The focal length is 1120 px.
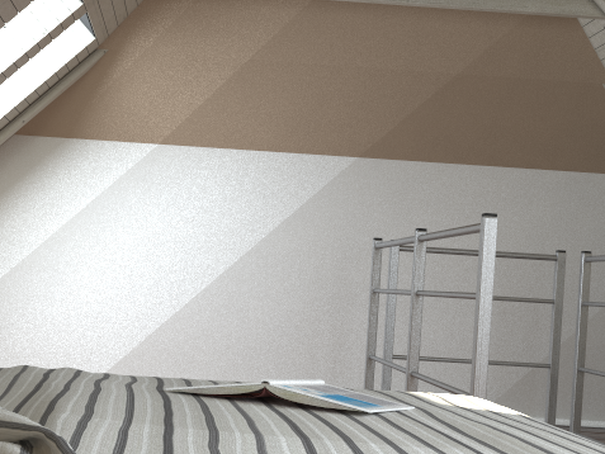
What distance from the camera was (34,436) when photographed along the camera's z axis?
0.86m

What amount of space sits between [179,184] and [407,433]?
444 cm

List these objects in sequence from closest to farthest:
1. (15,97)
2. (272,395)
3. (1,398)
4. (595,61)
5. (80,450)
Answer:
(80,450) → (1,398) → (272,395) → (15,97) → (595,61)

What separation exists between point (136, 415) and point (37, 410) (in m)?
0.11

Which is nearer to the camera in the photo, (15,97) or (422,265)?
(422,265)

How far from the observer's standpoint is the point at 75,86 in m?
5.40

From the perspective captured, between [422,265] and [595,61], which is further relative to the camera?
[595,61]

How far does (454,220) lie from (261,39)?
4.43ft

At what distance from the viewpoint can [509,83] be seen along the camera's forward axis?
5.52 metres

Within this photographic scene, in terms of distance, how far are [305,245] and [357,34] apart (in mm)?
1072

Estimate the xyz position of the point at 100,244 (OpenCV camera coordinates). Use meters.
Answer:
(-1.01, 0.09, 5.54)

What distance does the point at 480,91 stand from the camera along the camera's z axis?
5.54 m

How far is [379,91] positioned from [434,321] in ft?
3.90

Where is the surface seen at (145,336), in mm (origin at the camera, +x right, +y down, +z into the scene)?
(-791, 551, 5546)

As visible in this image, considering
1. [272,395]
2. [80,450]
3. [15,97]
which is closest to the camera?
[80,450]

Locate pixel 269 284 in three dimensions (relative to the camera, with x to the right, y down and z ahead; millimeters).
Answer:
(-168, 293, 5627)

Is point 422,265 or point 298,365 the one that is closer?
point 422,265

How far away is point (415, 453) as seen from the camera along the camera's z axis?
3.60 ft

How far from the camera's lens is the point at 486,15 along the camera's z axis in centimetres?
532

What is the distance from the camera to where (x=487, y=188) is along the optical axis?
18.9 ft

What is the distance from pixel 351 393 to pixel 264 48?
13.0ft

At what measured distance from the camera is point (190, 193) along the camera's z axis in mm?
5606

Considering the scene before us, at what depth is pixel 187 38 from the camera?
5297 mm
